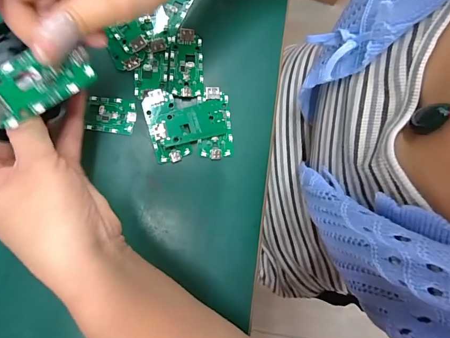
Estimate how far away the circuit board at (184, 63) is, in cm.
30.3
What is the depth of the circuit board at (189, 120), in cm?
29.0
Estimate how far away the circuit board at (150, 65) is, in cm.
30.3
